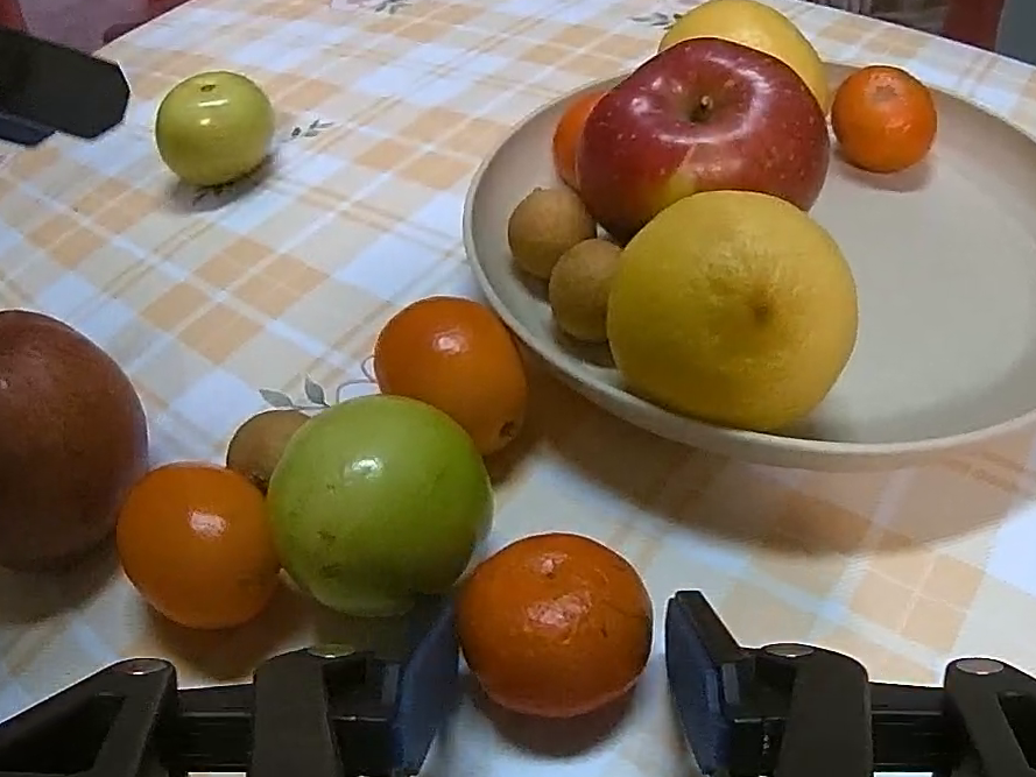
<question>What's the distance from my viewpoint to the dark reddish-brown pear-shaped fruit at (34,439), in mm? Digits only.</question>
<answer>169</answer>
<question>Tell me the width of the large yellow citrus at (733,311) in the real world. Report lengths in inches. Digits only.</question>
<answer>2.1</answer>
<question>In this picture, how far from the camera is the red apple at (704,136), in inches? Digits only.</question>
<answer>8.2</answer>
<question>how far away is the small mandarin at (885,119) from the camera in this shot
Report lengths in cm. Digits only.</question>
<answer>26.8</answer>
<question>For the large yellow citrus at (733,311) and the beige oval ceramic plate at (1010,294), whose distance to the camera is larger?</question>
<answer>beige oval ceramic plate</answer>
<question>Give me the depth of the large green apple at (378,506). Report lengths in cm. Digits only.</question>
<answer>15.8</answer>
